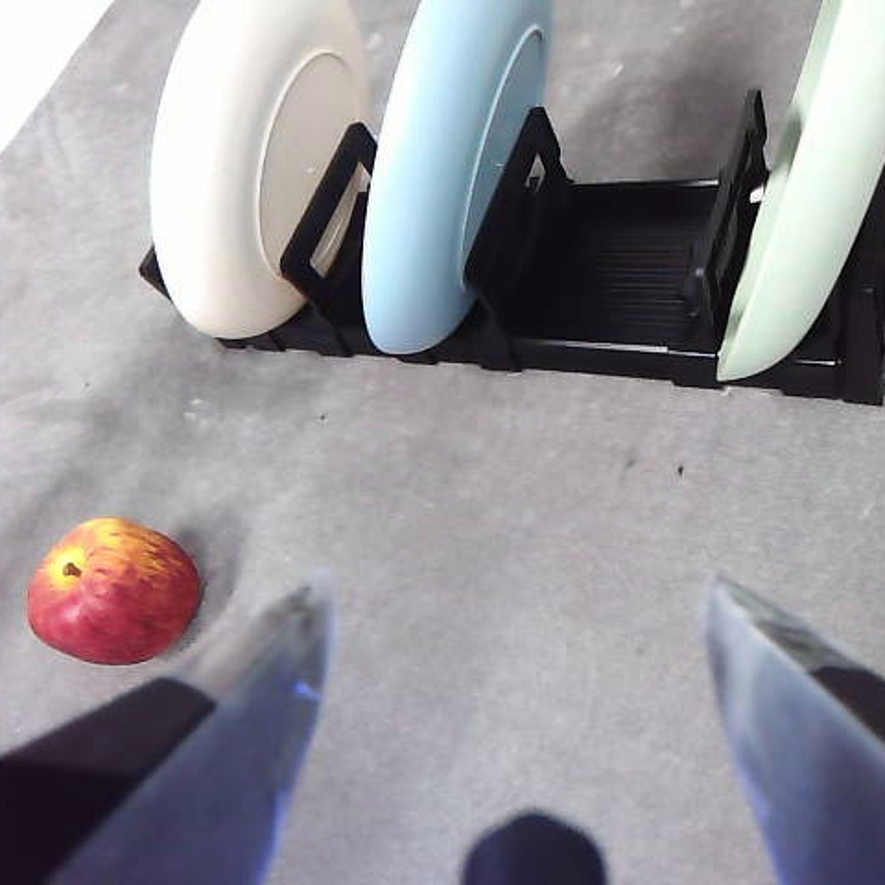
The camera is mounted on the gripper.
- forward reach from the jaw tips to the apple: 22.8 cm
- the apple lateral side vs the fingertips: left
